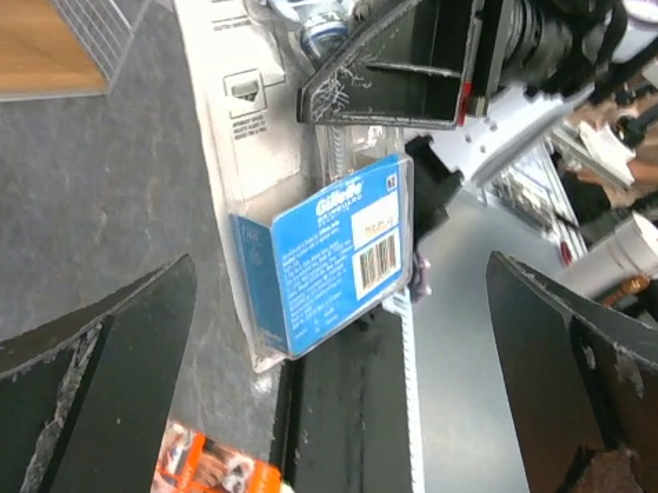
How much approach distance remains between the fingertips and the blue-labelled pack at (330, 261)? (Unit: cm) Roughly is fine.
5 centimeters

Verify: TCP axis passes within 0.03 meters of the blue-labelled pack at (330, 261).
No

